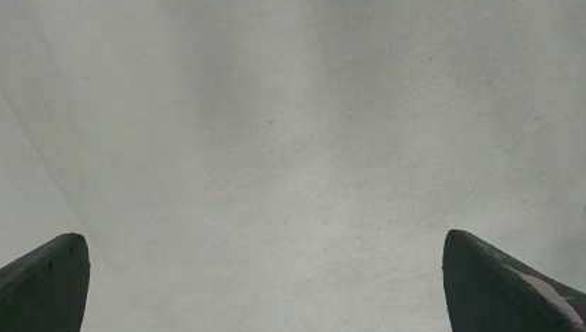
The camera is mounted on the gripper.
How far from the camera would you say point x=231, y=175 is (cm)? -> 22
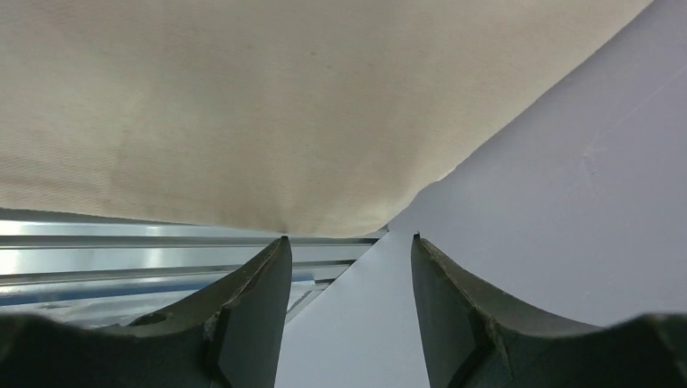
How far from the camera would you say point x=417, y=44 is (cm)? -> 14
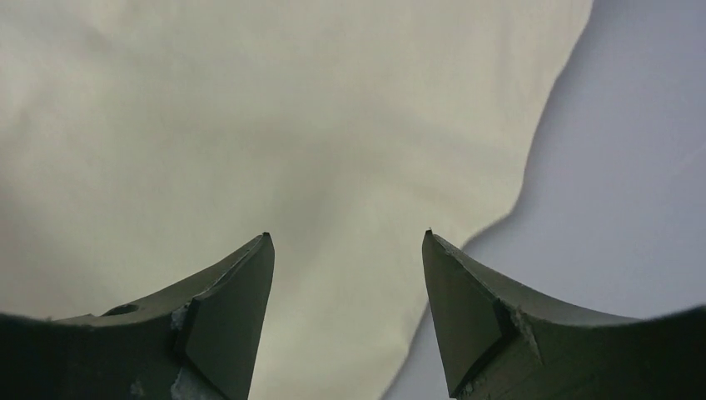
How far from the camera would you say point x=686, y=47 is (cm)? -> 31
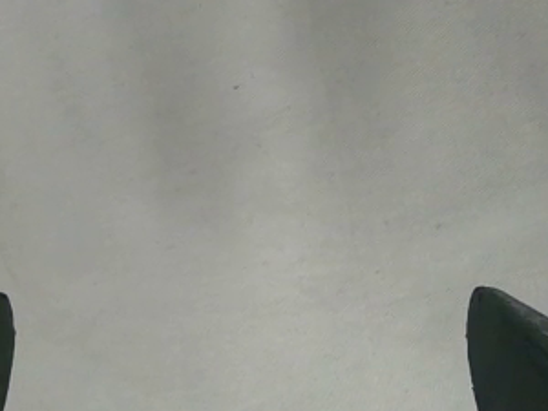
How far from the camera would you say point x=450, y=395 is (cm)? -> 23
